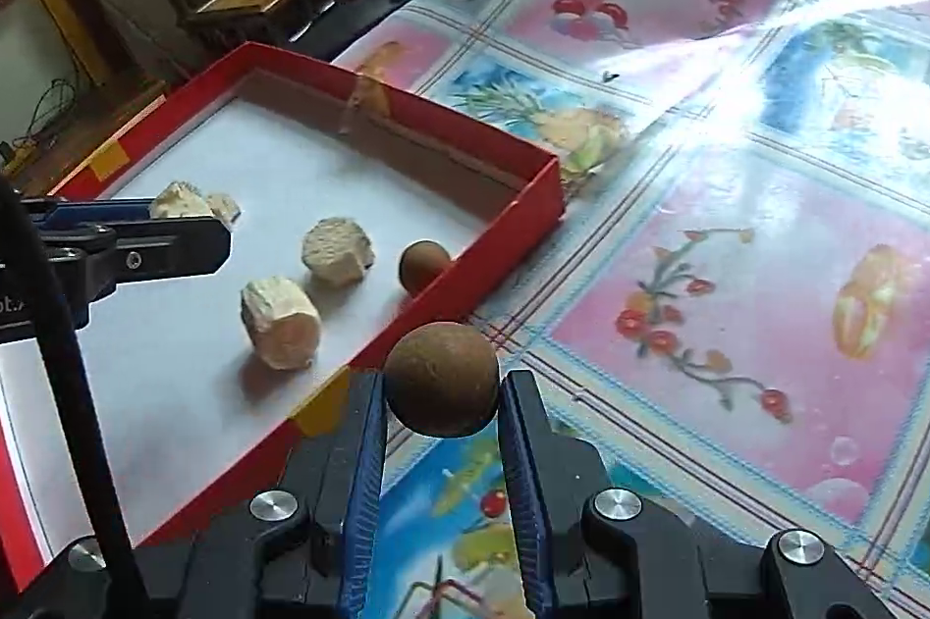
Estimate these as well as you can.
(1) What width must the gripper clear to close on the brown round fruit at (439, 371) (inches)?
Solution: Looks like 0.9 inches.
